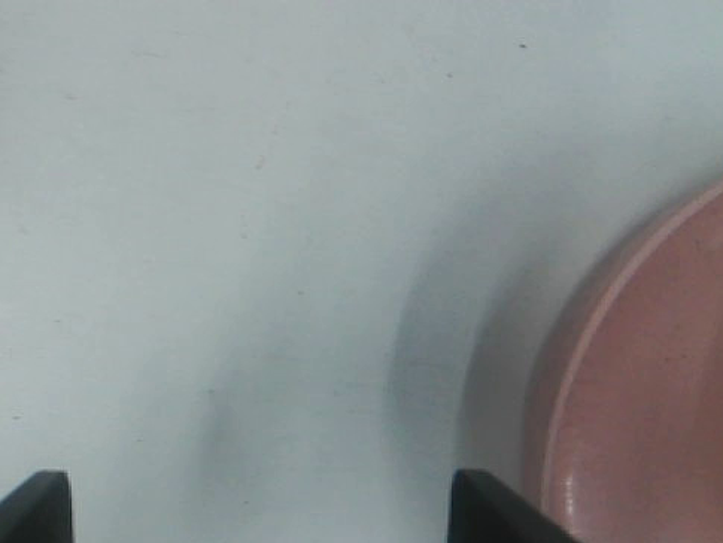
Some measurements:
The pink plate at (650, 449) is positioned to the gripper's right.
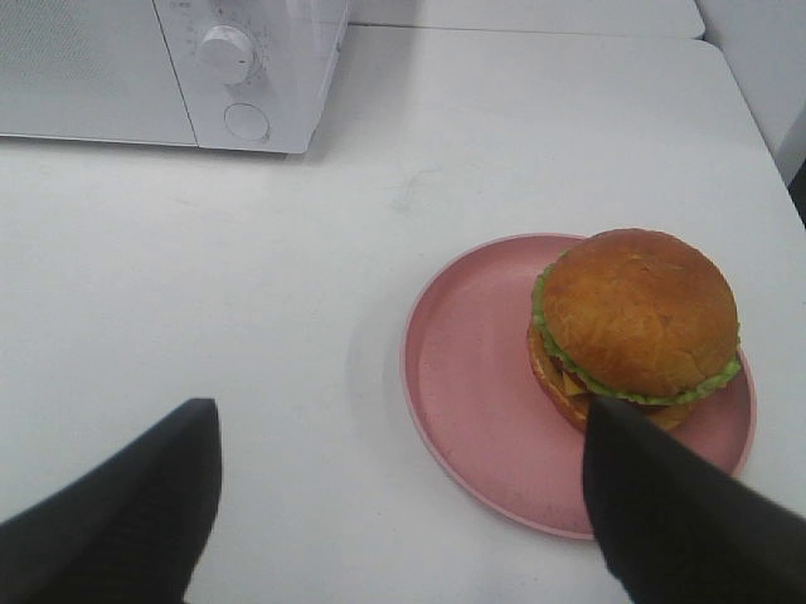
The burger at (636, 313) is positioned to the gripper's right.
